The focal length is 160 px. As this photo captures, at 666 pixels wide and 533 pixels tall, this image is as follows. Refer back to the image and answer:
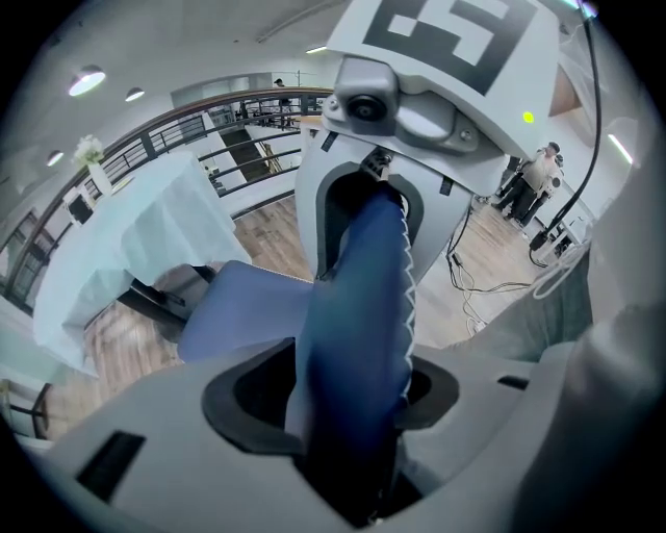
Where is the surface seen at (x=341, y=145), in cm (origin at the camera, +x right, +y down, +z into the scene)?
(0.7, -7.2, 8.1)

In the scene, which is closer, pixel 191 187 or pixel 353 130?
pixel 353 130

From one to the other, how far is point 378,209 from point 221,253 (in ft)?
2.245

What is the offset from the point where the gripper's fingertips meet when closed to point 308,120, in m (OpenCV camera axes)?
(-0.161, -1.054, 0.744)

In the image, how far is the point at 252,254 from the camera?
107.0cm

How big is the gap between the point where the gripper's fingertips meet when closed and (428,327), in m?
1.040

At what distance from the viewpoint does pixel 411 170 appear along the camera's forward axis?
0.236 feet

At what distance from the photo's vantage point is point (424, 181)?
71 millimetres

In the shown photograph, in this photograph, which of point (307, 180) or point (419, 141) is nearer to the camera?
point (419, 141)

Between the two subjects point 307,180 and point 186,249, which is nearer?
point 307,180

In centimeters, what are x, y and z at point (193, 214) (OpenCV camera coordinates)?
(-42.2, -15.2, 37.8)

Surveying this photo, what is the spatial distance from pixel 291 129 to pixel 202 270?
4302 mm

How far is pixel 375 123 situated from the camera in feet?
0.216

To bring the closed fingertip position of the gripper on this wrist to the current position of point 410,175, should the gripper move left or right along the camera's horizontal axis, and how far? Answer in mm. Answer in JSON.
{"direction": "right", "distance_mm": 35}

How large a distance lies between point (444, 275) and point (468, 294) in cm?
24.8

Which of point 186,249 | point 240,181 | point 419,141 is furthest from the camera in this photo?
point 240,181

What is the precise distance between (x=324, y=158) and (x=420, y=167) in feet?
0.187

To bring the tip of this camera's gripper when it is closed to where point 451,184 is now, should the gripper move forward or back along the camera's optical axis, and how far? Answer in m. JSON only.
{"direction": "back", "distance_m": 0.043}

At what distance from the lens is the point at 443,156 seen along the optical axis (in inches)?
2.42

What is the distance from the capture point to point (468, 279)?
1060 mm

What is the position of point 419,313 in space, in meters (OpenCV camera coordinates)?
(0.584, 0.325, 0.922)

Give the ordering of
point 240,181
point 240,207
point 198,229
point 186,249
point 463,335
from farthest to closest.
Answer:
point 240,181, point 240,207, point 463,335, point 198,229, point 186,249

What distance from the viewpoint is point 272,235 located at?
1.188 metres

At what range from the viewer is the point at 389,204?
90 millimetres

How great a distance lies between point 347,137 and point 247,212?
1528 mm

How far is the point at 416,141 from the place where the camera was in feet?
0.203
